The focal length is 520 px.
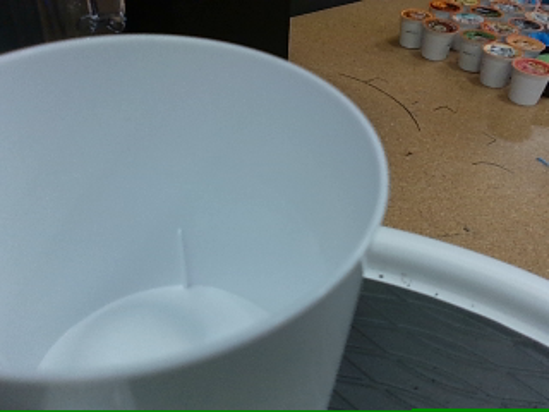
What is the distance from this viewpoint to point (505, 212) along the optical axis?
48.1 centimetres

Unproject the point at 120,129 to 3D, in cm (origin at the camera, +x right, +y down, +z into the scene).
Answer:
(-3.3, -1.5, 10.6)

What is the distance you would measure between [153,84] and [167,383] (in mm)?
68

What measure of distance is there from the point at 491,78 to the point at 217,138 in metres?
0.647

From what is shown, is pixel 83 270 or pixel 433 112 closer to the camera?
pixel 83 270

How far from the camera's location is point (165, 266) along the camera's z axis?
0.432 ft

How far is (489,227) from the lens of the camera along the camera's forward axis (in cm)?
46.3

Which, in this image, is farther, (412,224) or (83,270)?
(412,224)

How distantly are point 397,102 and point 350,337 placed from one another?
52.9 cm

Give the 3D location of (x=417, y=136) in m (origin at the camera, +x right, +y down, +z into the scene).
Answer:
(0.147, -0.076, 0.576)

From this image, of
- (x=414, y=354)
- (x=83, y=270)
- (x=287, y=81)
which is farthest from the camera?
(x=414, y=354)

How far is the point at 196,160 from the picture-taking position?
113 millimetres

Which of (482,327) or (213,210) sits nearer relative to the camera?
(213,210)

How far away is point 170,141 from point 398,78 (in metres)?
0.623

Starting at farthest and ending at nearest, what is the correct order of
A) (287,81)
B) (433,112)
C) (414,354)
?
(433,112), (414,354), (287,81)

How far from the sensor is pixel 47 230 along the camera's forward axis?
0.357 feet

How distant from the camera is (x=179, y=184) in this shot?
11.7cm

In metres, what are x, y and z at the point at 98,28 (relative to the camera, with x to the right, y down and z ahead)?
(-0.144, -0.138, 0.413)

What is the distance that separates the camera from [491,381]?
5.45 inches

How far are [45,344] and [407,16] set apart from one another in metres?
0.736

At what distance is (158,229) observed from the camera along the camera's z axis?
124 millimetres

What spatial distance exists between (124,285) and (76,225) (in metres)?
0.023

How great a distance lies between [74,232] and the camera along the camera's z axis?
0.373ft
